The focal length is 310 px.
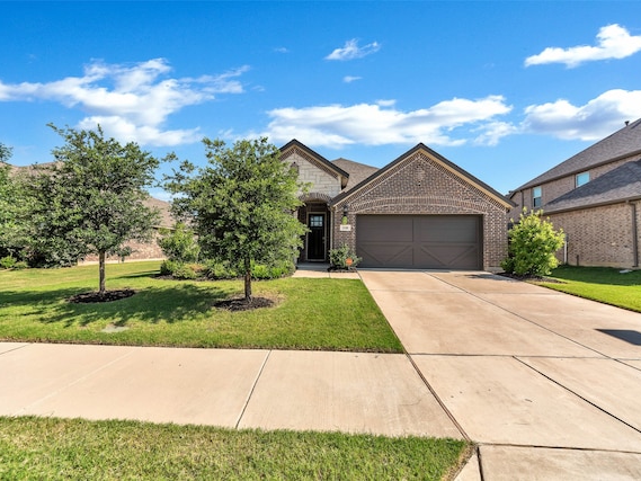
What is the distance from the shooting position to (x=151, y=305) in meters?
6.95

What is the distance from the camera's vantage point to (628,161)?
17302 mm

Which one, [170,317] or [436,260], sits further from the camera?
[436,260]

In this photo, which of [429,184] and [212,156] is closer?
[212,156]

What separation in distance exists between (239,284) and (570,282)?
11.4 metres

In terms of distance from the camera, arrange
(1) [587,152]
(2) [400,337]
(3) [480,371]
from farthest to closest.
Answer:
(1) [587,152] > (2) [400,337] > (3) [480,371]

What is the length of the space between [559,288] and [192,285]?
1119 cm

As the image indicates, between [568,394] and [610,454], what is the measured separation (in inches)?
39.4

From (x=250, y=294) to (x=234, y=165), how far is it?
3107 millimetres

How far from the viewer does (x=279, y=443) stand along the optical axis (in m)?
2.42

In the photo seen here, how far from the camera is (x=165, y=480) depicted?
79.6 inches

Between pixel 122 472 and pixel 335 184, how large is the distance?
13614 millimetres

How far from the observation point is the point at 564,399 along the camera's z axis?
3209 millimetres

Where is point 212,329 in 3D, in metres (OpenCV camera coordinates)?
(-1.90, 1.56, 5.32)

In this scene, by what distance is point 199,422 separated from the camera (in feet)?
8.79

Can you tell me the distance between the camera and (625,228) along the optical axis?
43.9 ft

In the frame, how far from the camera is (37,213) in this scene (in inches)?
267

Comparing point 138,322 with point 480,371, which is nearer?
point 480,371

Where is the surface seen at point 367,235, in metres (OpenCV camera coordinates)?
(2.16, -0.21, 14.13)

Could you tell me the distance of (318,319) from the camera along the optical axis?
19.2 feet

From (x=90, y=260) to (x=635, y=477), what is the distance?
24165 millimetres

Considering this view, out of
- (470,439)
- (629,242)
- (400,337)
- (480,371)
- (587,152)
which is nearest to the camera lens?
(470,439)

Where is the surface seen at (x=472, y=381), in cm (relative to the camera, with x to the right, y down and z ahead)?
(176, 163, 359)
